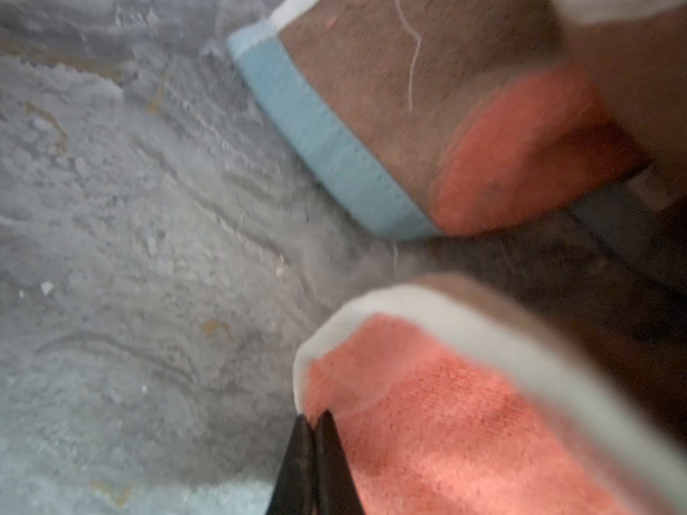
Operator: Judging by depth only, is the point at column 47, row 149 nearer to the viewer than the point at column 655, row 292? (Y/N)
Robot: Y
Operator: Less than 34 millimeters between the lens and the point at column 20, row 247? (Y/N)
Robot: N
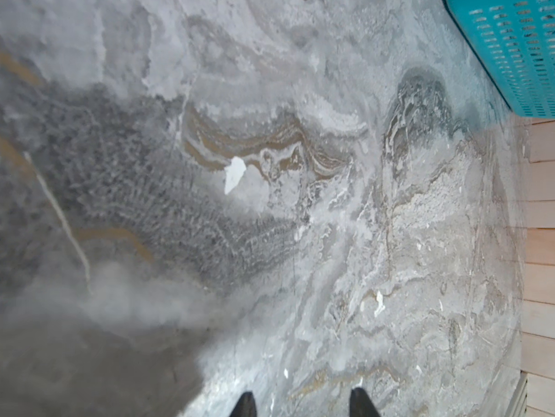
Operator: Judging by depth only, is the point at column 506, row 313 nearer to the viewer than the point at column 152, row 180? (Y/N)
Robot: N
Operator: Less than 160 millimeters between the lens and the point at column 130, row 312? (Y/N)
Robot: Y
